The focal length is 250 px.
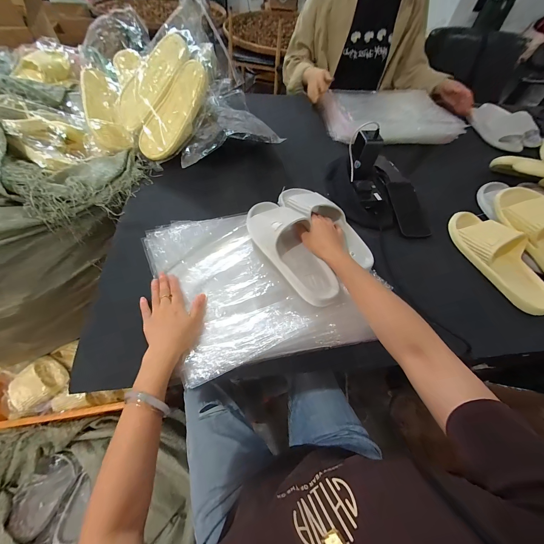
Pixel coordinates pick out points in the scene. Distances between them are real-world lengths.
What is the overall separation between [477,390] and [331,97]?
102.0 cm

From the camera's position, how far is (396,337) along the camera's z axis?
36.8cm

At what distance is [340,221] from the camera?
564 millimetres

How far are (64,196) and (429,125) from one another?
42.47 inches

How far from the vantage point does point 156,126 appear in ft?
2.089

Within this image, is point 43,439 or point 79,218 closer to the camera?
point 79,218

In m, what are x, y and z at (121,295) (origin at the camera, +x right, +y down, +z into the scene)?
(-0.328, 0.050, 0.538)

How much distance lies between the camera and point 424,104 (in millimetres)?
874

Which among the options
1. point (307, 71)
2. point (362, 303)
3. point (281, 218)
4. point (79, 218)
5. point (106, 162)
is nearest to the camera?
point (362, 303)

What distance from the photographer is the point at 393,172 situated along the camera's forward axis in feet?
2.410

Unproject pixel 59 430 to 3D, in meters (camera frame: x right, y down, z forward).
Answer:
(-0.593, 0.444, 0.695)

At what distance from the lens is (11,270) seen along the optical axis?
0.485m

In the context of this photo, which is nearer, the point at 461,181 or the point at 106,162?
the point at 106,162

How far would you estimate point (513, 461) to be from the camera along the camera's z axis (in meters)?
0.244

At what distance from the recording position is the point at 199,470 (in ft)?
1.754

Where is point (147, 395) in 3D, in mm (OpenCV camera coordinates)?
(-164, 163, 327)

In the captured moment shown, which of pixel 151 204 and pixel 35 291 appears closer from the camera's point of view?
pixel 35 291

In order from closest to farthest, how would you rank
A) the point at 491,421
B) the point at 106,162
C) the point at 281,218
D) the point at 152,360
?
1. the point at 491,421
2. the point at 152,360
3. the point at 281,218
4. the point at 106,162

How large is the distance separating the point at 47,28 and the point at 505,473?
2.672 meters

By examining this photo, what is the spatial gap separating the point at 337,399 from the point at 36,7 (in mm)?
2518

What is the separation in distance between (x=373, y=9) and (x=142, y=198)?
3.568 feet

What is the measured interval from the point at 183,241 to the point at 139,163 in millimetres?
337

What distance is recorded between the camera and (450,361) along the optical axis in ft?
1.071
